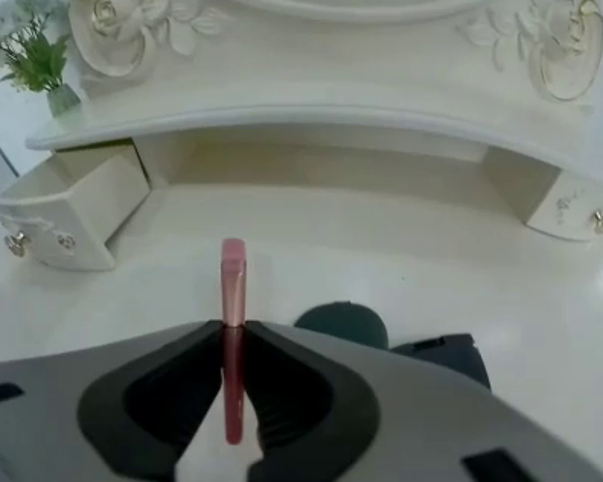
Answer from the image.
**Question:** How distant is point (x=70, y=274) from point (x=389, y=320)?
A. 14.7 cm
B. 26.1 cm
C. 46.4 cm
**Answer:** B

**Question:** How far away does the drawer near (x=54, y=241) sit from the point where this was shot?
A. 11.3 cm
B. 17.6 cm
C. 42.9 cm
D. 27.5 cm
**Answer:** A

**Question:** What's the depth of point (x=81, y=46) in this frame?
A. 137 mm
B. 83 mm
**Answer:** A

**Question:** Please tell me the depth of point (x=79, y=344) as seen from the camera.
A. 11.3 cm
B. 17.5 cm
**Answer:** A

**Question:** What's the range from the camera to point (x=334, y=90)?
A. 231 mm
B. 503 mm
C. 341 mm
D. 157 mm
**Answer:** D

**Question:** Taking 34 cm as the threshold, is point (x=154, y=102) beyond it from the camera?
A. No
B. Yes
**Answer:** A

